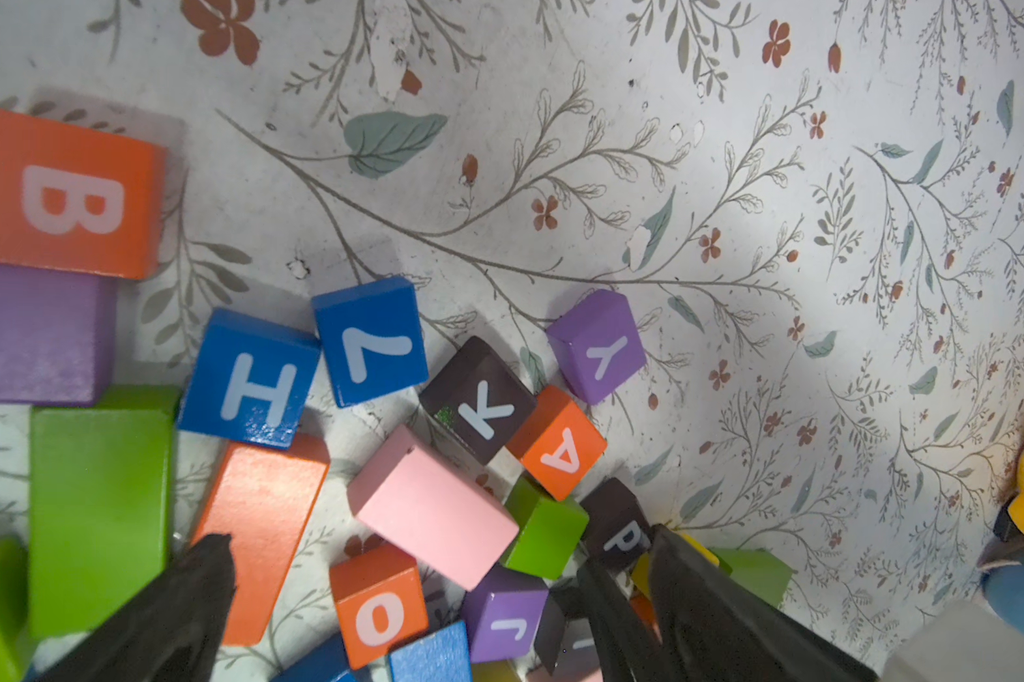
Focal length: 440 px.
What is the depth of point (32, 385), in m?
0.100
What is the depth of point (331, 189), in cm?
12.9
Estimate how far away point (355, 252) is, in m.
0.136
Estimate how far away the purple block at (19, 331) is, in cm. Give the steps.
Physical size ≈ 2.9 cm
Endpoints: (17, 403), (21, 267)
Apparent size = √((21 - 17)² + (403 - 267)²) = 136 px
Depth = focal length × physical size / apparent size = 440 × 2.9 / 136 = 9.4 cm
